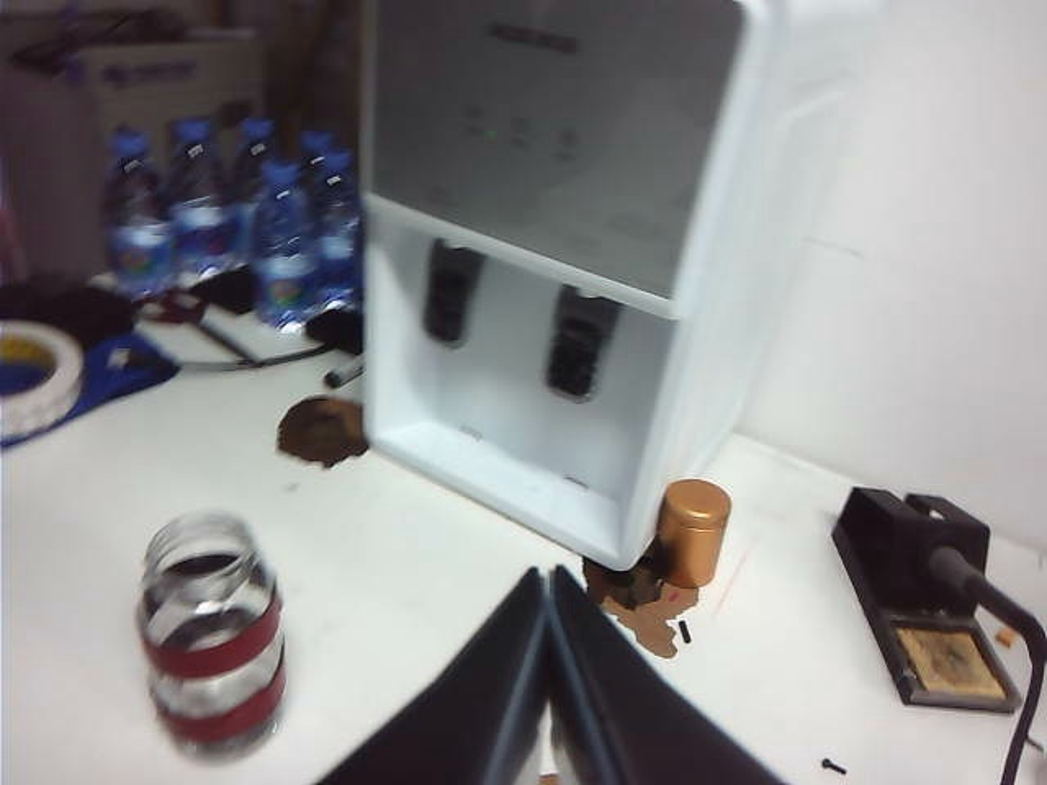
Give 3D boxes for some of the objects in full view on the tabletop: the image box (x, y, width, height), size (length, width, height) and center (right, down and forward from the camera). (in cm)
- glass jar: [137, 512, 148, 242]; [6.2, 6.0, 13.0]; [-16.0, 13.6, 39.1] cm

